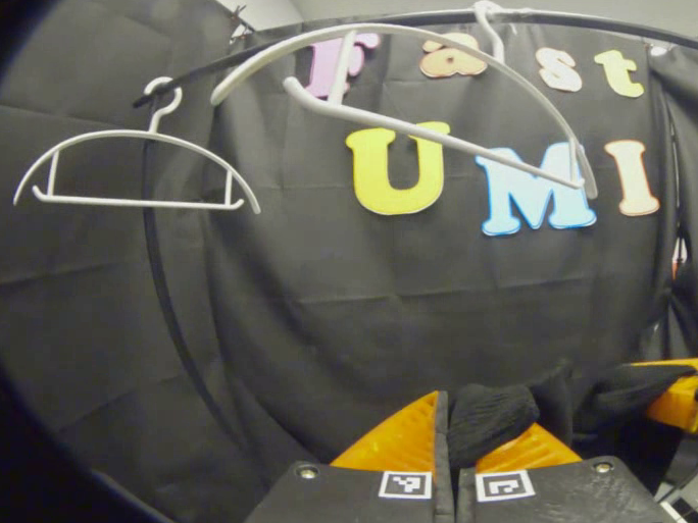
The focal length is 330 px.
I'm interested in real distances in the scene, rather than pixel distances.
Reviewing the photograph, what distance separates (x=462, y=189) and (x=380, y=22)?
760 mm

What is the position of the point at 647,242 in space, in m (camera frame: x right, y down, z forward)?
(1.031, -0.049, 0.789)

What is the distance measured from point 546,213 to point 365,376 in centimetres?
83.0

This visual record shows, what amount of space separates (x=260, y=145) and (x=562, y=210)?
105.7 centimetres

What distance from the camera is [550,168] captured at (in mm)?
872

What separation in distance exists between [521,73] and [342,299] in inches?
43.96

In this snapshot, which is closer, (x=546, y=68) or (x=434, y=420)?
(x=434, y=420)

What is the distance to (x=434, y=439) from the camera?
9.8 centimetres

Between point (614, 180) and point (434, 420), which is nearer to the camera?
point (434, 420)

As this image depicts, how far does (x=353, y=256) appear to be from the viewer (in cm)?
100.1

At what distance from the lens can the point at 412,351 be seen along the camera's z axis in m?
0.959

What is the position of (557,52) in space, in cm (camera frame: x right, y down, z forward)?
(76.1, -95.6, 83.9)

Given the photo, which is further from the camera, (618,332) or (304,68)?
(304,68)

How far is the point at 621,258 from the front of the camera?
2.672 ft

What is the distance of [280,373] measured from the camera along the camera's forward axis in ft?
3.388

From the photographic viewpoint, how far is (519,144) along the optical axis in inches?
35.83

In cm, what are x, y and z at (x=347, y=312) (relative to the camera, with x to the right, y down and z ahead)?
(-1.0, 17.7, 99.8)

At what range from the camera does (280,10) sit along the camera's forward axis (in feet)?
6.178

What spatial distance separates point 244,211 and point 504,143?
90.8 centimetres

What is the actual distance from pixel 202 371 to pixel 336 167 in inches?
33.84

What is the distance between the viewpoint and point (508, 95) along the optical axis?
2.965 feet
